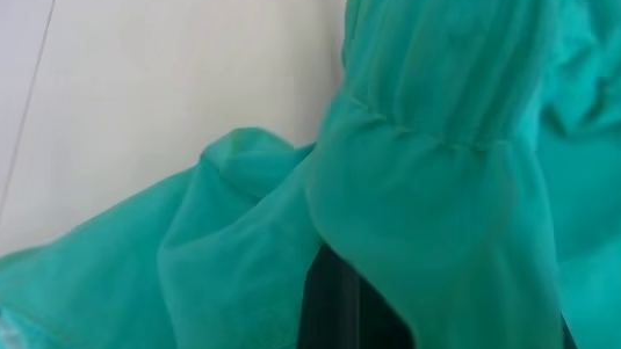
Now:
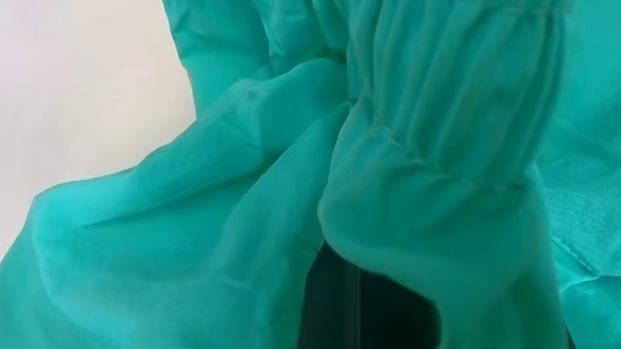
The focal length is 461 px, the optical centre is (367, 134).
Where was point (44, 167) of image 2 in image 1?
[168, 80]
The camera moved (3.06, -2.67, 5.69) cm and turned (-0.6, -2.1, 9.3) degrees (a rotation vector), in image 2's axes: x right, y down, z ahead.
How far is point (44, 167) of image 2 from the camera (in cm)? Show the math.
Match in image 1: (168, 80)
Lens distortion: small
Corrected for the turn = (168, 80) rotated by (0.6, 2.1, -9.3) degrees = (181, 107)
Shift in x = 181 - 44 = 137 px
Pixels from centre = 181 - 367 = -186 px
Depth = (focal length * move right - pixels from centre * move ahead) / shift = (461 * 3.06 - (-186) * 5.69) / 137 = (1410.66 - (-1058.34)) / 137 = 2469 / 137 = 18.0 cm
